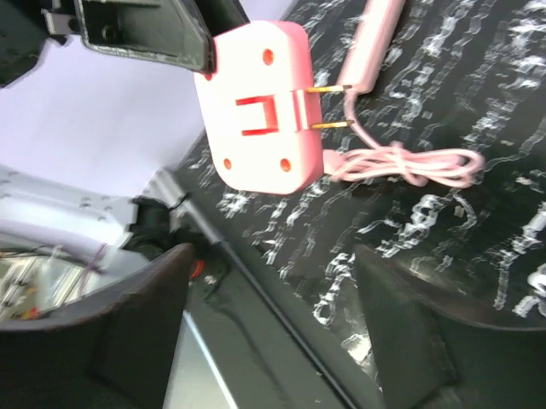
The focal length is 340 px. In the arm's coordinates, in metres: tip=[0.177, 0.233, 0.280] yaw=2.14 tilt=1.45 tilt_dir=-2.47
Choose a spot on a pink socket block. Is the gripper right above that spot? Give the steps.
Pink socket block: pixel (258, 111)
Spot straight below the gripper: (439, 336)
Offset right in the image ≈ 0.025 m, after correcting for the viewing angle (in raw pixels, the point is left of the landing spot)
Offset up in the image ≈ 0.039 m
Image right, in the arm's axes = (cos(yaw), sin(yaw)) = (cos(2.14), sin(2.14)) = (-0.539, 0.842)
Image up, in the arm's axes = (-sin(yaw), cos(yaw)) = (-0.842, -0.539)
Move = offset right · image right + offset up · image up = 0.025 · (-0.539, 0.842) + 0.039 · (-0.842, -0.539) = (-0.046, 0.000) m
Target = tip + move = (0.177, 0.233) + (-0.046, 0.000) = (0.131, 0.233) m
Distance to move = √((-0.046)² + 0.000²) = 0.046 m
Lined up (within 0.02 m)? 0.046 ≥ 0.02, so no
